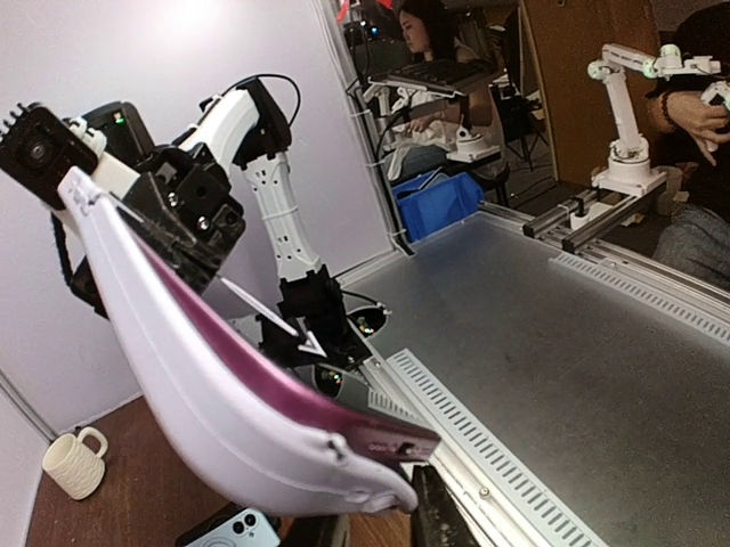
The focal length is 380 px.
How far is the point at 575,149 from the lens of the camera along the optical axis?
2512 millimetres

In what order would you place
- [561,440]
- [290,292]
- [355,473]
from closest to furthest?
1. [355,473]
2. [561,440]
3. [290,292]

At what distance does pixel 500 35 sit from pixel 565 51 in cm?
85.4

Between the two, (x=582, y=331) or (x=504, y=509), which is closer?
(x=504, y=509)

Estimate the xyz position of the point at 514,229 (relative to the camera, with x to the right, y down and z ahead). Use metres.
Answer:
(0.313, -0.125, 0.819)

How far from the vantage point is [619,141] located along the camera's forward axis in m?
0.749

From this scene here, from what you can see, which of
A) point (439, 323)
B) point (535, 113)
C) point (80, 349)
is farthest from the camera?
point (535, 113)

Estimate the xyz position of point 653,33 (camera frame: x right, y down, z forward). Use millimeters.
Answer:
(1955, -1773, 1815)

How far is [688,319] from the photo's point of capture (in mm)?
438

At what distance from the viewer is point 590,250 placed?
662 millimetres

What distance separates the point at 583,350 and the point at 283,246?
46.1 centimetres

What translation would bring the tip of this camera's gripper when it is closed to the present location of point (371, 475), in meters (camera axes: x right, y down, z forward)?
(-0.002, -0.018, -0.028)

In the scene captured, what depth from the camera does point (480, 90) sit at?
1.300 metres

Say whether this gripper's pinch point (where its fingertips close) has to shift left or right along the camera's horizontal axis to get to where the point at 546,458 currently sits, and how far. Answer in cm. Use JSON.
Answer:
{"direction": "right", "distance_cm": 18.9}

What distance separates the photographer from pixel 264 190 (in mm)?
532

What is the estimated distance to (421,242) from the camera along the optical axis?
2.964 feet

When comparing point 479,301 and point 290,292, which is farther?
point 479,301

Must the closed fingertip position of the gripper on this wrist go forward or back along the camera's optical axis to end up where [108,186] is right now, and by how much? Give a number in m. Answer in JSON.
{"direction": "forward", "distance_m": 0.075}

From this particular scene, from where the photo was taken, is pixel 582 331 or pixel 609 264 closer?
pixel 582 331

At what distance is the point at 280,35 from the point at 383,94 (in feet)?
0.814

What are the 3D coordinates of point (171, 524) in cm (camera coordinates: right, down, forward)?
(-28.6, 33.7, 41.6)

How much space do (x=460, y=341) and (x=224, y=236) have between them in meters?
0.446

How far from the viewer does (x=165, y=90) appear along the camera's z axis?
586 mm

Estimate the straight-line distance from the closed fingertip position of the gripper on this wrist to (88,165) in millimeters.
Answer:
190

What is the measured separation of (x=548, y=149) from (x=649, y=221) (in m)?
1.894

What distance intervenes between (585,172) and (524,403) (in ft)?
8.853

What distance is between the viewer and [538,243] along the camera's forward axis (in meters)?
0.743
